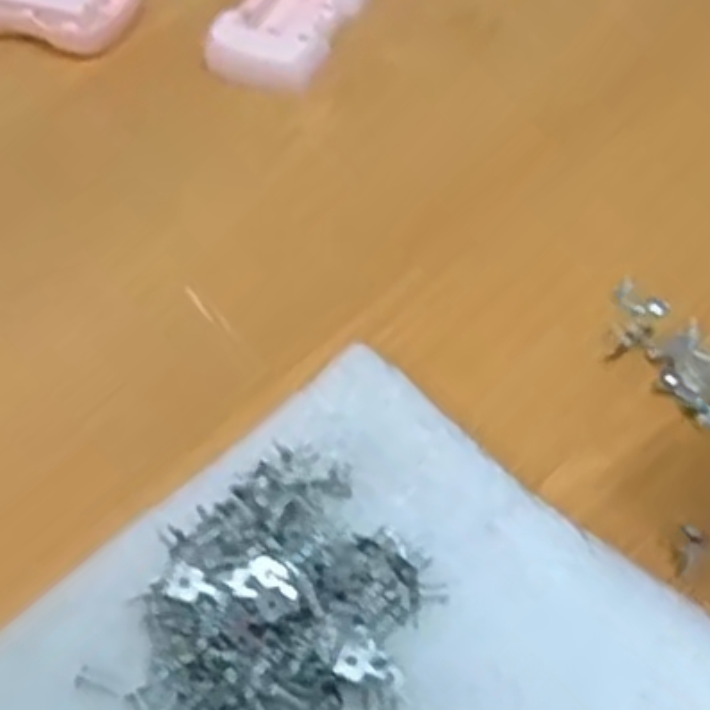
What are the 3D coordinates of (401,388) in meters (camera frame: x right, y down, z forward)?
(0.016, 0.012, 0.393)

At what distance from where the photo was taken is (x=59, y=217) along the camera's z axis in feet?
1.583

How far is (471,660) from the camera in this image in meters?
0.331

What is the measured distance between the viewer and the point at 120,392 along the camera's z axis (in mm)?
418

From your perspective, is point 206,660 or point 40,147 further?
point 40,147

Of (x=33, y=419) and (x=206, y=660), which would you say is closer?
(x=206, y=660)

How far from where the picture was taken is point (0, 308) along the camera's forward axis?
0.450m

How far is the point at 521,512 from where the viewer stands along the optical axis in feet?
1.183

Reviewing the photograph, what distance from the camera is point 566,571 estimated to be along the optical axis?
0.348m

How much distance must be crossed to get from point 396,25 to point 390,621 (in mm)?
314

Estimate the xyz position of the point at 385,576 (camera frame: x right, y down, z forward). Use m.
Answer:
(0.009, 0.066, 0.342)

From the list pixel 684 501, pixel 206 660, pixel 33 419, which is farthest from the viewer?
pixel 33 419

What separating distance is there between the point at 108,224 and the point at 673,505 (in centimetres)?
25.3

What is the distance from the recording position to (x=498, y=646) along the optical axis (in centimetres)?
33.4

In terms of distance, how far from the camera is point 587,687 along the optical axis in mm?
326

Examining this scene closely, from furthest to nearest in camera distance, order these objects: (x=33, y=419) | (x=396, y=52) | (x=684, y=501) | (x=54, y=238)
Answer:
(x=396, y=52) > (x=54, y=238) > (x=33, y=419) > (x=684, y=501)

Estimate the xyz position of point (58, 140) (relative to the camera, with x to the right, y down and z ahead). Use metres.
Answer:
(-0.130, -0.094, 0.506)

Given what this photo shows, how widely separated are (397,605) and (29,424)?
0.505 feet

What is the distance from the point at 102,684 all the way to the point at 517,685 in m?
0.118

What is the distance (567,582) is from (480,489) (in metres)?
0.041

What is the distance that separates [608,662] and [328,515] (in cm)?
9.3

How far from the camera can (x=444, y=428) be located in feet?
1.255

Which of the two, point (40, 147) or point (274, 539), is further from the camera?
point (40, 147)
